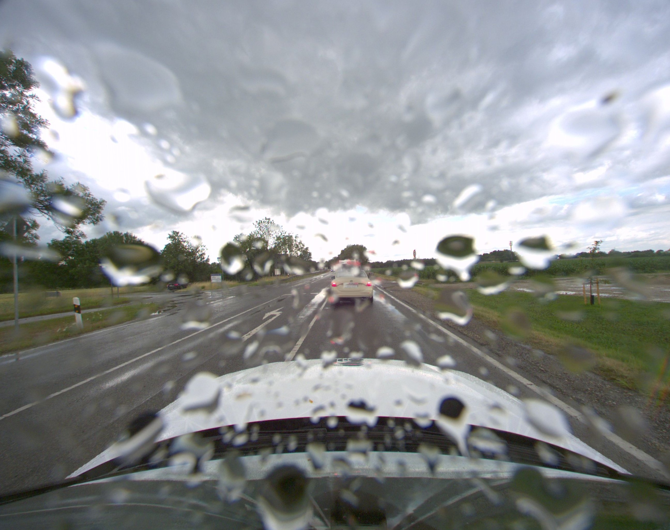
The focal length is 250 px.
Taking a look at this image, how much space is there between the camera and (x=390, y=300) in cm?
1088

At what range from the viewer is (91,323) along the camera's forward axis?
26.5 ft

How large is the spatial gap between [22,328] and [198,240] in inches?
1941

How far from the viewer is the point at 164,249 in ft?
157

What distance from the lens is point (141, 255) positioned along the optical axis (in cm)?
5269

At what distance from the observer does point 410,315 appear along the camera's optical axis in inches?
297

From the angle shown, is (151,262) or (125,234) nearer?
(125,234)

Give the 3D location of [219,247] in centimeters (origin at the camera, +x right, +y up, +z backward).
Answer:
(-1462, 194, -3051)

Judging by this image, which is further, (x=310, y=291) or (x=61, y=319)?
(x=310, y=291)

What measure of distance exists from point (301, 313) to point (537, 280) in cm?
2777

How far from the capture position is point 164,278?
4818cm

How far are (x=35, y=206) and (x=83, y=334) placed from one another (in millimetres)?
10499

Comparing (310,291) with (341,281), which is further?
(310,291)

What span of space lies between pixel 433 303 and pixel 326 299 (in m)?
4.74

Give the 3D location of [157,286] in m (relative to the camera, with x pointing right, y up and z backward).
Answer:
(-34.53, -4.30, -47.43)

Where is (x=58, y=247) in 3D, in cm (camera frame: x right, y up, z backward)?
(-5350, 299, -4772)

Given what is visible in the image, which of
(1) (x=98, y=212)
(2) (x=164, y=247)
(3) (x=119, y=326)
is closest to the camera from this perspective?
(3) (x=119, y=326)

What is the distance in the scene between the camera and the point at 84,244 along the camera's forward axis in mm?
48277

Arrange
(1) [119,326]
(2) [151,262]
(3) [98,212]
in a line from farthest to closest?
(2) [151,262] → (3) [98,212] → (1) [119,326]

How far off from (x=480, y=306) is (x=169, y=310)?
44.2 ft

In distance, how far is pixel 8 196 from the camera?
38.8 feet

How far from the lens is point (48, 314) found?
12409mm

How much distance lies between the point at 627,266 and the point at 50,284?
92.9 meters
